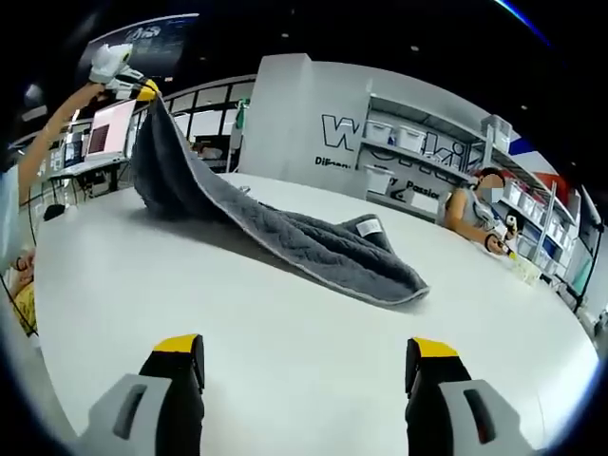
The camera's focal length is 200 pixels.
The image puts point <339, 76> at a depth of 6.6 ft.
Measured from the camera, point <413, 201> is 6.1 ft away.
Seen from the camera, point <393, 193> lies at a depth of 6.9 ft.
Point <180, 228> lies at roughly 1.1 ft from the camera.
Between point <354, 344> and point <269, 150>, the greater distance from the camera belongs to point <269, 150>.
